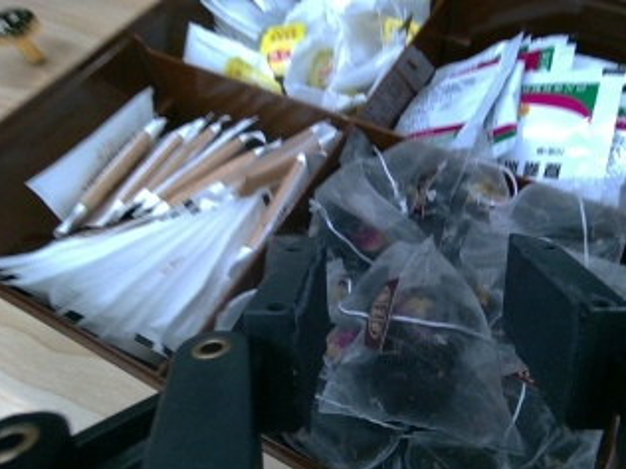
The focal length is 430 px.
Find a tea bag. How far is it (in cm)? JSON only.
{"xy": [417, 371], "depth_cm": 11.9}
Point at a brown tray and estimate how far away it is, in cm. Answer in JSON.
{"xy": [623, 32], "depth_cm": 22.5}
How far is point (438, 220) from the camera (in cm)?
16.5
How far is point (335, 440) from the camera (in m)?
0.123
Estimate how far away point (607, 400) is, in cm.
7.3
